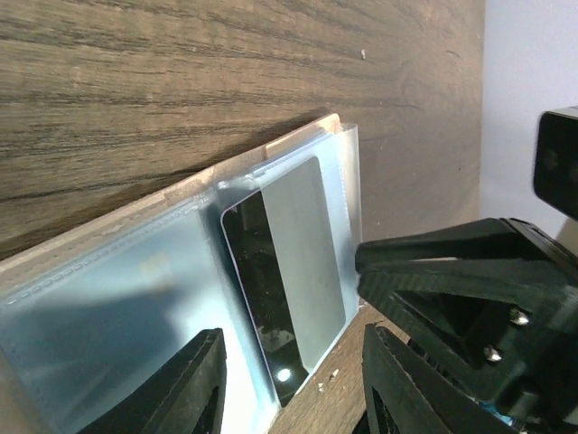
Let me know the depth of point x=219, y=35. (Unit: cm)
11.4 centimetres
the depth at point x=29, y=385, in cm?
7.2 centimetres
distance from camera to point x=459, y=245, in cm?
17.1 centimetres
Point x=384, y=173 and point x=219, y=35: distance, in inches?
6.0 inches
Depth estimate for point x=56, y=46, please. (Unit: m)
0.077 metres
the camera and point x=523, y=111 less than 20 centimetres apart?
No
